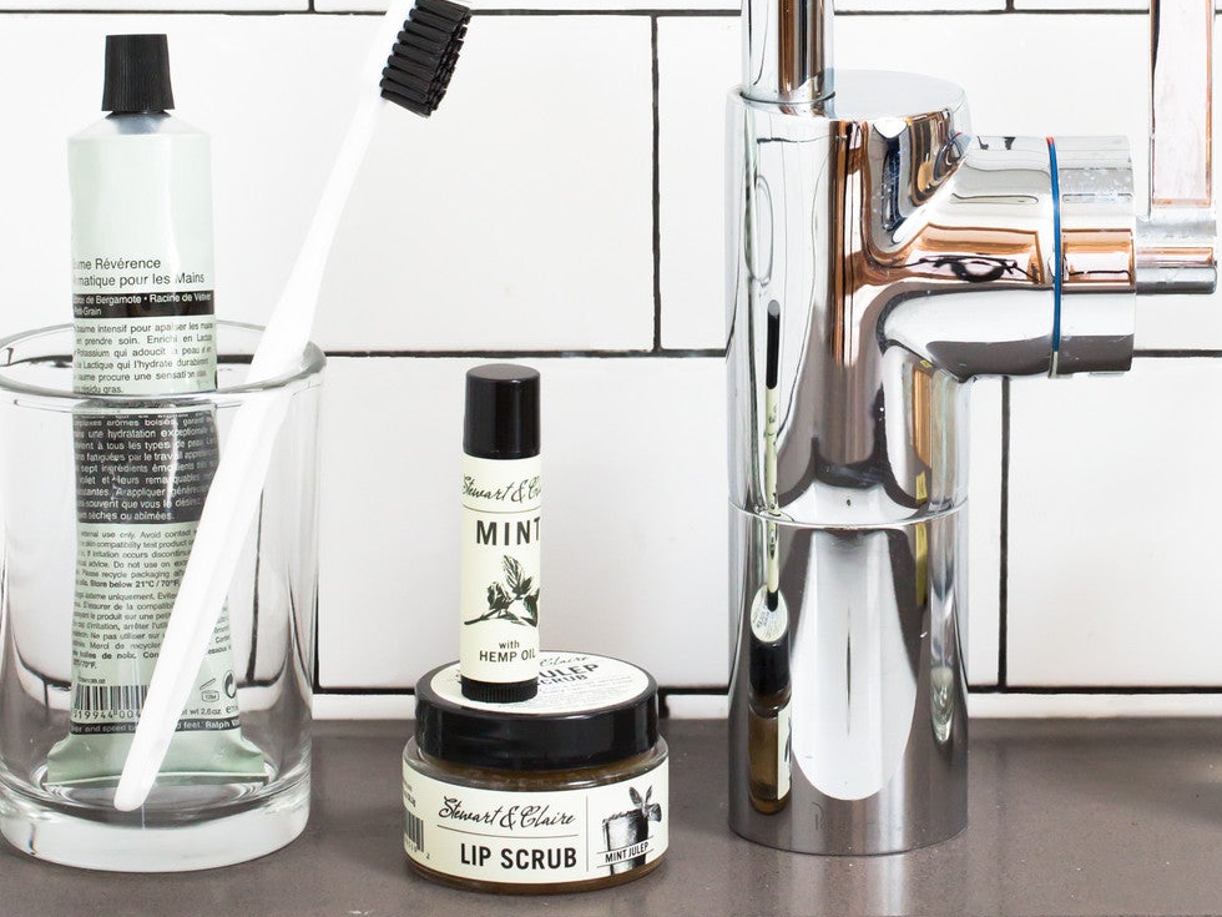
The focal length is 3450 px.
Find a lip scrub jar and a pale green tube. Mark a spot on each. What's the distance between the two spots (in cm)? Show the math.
Lip scrub jar: at (536, 780), depth ≈ 69.9 cm
Pale green tube: at (144, 443), depth ≈ 70.4 cm
Difference across the image ≈ 10.5 cm
Depth difference = 70.4 - 69.9 = 0.5 cm
Distance = √(difference across the image² + depth difference²) = √(10.5² + 0.5²) = 10.5 cm
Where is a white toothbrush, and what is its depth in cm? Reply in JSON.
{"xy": [282, 348], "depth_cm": 70.5}
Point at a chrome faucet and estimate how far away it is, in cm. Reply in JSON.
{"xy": [892, 192], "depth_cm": 70.0}
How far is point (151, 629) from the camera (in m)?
0.706
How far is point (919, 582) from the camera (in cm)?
71.4
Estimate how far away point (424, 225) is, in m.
0.778
